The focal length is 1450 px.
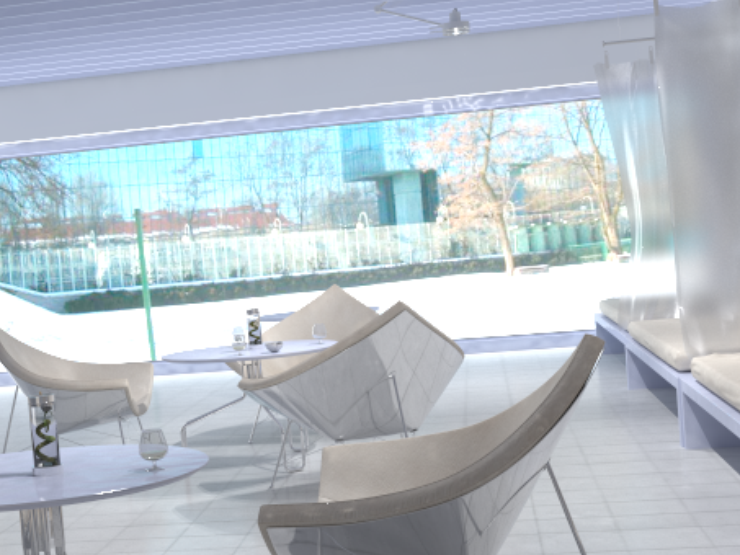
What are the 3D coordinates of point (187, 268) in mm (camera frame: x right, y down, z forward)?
(-1692, -85, 13331)

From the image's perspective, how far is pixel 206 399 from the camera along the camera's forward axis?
9.65 m

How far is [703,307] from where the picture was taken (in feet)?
20.7

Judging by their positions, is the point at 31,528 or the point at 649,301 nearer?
the point at 31,528

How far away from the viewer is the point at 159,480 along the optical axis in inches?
122

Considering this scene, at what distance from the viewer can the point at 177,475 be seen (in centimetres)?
315

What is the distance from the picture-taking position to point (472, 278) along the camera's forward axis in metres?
13.2

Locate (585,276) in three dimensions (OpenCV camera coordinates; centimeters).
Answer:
(187, 0, 1309)

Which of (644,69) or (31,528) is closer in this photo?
(31,528)

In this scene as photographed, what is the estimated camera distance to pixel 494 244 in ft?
43.1

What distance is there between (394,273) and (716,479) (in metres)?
7.75

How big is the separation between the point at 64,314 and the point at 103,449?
10.0m

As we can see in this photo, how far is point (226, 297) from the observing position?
43.7 ft

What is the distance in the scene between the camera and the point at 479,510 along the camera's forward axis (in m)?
3.08

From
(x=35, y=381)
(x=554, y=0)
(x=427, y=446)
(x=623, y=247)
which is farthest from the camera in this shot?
(x=623, y=247)

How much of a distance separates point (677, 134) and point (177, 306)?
775 cm

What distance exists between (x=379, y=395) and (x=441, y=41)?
6085 millimetres

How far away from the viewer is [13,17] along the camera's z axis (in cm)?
835

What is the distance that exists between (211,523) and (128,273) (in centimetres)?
826

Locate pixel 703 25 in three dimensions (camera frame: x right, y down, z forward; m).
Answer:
(1.36, -1.04, 6.25)

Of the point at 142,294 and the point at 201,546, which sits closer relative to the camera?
the point at 201,546

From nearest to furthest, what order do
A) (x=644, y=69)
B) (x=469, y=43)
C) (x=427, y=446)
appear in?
(x=427, y=446) → (x=644, y=69) → (x=469, y=43)

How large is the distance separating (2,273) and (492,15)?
217 inches
